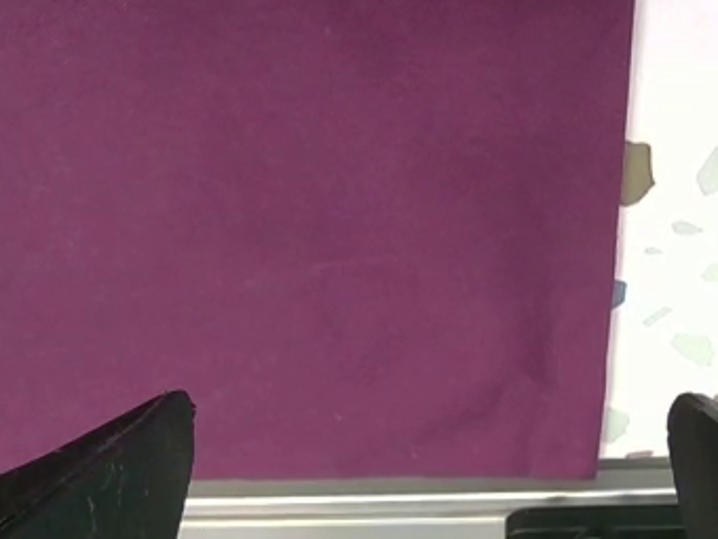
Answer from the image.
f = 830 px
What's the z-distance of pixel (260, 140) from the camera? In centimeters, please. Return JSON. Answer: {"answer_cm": 21.5}
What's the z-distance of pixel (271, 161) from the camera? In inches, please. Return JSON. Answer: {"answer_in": 8.7}
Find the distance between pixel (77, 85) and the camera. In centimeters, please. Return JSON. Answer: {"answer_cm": 21.1}
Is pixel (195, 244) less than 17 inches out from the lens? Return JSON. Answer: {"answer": true}
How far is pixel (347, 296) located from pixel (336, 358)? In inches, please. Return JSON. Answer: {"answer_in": 1.1}
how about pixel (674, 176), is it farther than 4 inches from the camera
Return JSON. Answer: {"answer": true}
